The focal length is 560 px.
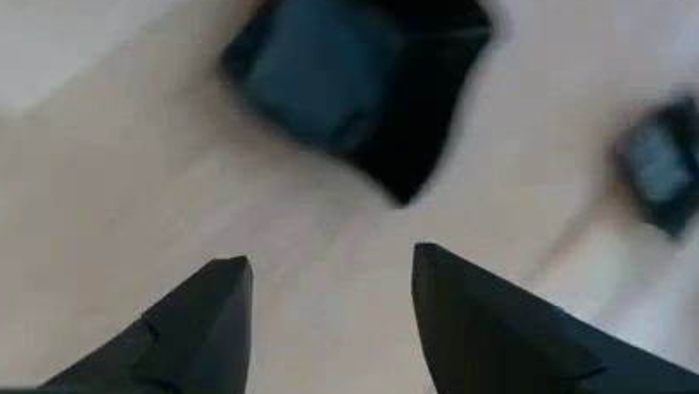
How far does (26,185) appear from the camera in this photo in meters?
0.163

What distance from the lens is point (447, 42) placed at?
0.224m

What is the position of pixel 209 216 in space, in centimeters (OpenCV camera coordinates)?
(-5.0, 0.7, 19.4)

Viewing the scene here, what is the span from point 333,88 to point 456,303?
0.132 m

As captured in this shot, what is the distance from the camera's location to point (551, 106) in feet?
0.906

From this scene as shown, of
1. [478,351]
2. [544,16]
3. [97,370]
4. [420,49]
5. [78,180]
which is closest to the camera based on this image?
[97,370]

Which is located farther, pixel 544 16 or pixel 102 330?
pixel 544 16

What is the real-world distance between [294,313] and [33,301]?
0.301ft

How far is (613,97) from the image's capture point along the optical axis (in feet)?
0.976

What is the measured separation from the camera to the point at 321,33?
0.661 feet

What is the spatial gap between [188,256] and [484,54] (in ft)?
0.510

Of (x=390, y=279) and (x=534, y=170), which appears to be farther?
(x=534, y=170)

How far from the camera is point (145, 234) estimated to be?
18.3cm

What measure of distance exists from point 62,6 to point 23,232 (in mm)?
73

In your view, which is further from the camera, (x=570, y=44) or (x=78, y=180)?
(x=570, y=44)

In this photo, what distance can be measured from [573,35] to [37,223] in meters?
0.251

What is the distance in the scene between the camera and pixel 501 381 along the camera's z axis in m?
0.077

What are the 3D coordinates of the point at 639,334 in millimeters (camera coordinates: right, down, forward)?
(149, 71, 317)

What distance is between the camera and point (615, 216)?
0.992ft

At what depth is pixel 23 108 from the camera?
6.32 inches

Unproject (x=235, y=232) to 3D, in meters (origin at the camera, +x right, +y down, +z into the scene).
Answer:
(-0.041, 0.013, 0.199)

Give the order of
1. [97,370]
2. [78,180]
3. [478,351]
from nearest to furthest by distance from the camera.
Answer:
[97,370], [478,351], [78,180]
